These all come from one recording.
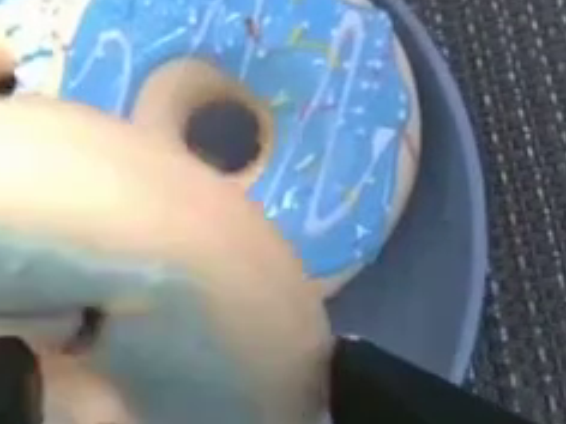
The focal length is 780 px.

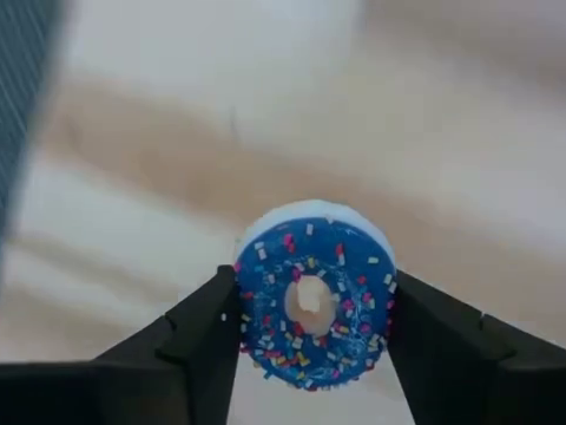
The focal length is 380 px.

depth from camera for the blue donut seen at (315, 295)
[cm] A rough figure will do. 9 cm.
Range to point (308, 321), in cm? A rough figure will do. 9 cm.
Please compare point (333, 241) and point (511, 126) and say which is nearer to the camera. Point (333, 241).
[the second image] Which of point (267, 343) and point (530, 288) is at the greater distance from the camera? Point (530, 288).
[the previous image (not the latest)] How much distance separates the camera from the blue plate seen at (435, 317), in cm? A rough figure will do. 16 cm.
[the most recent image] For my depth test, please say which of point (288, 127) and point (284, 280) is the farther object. Point (288, 127).
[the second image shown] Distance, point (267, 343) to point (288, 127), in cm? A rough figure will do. 8 cm.
